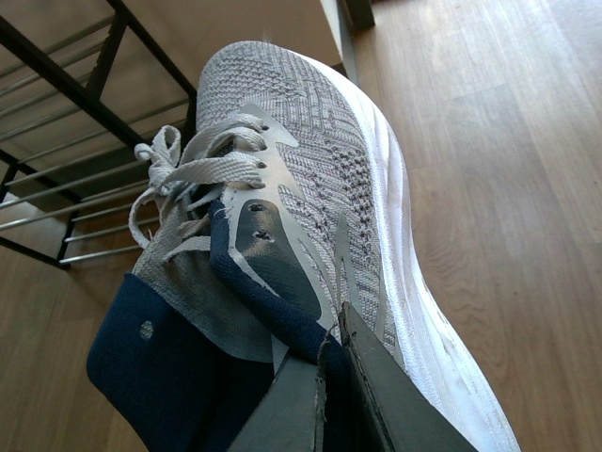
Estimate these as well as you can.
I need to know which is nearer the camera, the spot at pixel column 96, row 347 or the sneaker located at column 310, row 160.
Going with the spot at pixel column 96, row 347.
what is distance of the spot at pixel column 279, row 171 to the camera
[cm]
It's roughly 12.4 centimetres from the lens.
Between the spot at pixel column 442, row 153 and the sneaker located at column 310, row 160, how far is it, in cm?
roughly 59.6 centimetres
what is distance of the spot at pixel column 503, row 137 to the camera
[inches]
25.2 inches or so.
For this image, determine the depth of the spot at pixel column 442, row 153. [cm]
The depth is 66.7 centimetres.
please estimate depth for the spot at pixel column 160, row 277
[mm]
Approximately 115 millimetres.
